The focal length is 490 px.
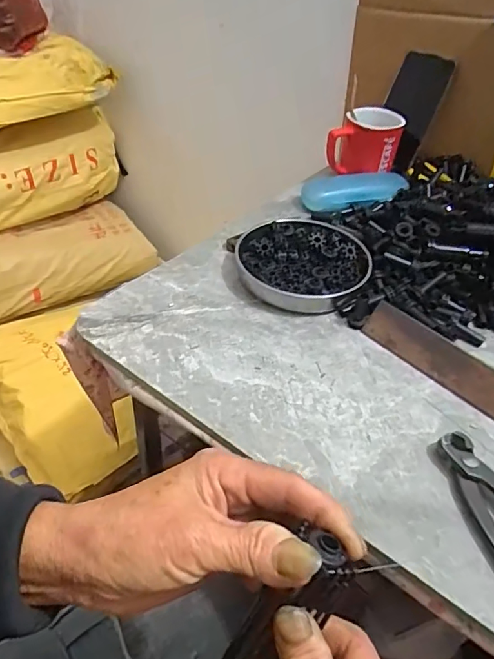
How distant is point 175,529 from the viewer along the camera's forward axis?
0.715 feet

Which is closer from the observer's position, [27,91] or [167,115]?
[27,91]

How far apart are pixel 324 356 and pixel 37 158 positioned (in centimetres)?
94.4

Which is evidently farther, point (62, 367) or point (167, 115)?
point (167, 115)

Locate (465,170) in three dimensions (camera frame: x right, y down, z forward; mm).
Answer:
(339, -246, 763)

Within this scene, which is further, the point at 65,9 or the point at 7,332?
the point at 65,9

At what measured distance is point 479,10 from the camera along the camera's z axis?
69.5cm

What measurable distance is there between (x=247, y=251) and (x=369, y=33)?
1.550ft

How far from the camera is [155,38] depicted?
123.5cm

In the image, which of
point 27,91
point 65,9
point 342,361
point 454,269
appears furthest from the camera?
point 65,9

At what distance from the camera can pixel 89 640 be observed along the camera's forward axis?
41.7 centimetres

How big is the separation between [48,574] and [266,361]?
25.4 centimetres

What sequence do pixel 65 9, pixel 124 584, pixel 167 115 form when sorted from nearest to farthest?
pixel 124 584 < pixel 65 9 < pixel 167 115

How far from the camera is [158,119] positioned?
1.410 metres

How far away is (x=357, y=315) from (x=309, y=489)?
279mm

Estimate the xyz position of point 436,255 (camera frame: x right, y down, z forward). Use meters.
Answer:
(0.206, -0.081, 0.535)

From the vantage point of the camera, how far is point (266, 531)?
22.7 cm

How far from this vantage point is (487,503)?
349mm

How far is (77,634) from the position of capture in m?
0.422

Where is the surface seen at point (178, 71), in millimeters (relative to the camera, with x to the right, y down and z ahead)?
(-182, -689, 1317)

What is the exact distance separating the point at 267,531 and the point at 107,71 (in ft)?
3.872

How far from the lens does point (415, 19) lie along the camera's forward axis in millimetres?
731

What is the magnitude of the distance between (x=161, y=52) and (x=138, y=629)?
1.291 meters
